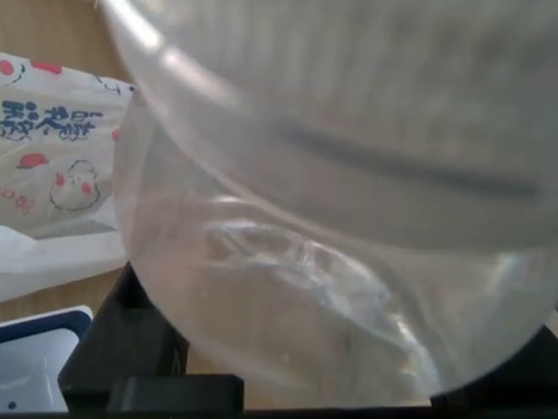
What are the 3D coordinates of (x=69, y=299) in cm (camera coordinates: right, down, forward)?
(-19.4, 8.3, 34.7)

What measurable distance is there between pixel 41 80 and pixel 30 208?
4.89 inches

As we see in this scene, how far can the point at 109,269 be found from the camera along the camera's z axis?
1.140 ft

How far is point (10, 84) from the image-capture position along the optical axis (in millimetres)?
311

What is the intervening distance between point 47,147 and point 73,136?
2.7 cm

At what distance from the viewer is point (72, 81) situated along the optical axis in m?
0.358

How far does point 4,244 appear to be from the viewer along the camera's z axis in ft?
0.783

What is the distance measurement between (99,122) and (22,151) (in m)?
0.079

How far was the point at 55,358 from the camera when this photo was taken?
0.878 feet

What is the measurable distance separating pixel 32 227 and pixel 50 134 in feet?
0.312

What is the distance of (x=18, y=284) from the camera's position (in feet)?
0.952

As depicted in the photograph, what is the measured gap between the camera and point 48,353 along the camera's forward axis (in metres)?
0.267

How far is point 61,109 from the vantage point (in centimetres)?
36.3

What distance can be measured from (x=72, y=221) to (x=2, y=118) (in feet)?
0.416

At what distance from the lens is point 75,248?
28.4cm

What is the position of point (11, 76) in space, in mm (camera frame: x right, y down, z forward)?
(-224, -111, 308)

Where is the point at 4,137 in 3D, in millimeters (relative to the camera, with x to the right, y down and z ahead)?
(-258, -67, 346)
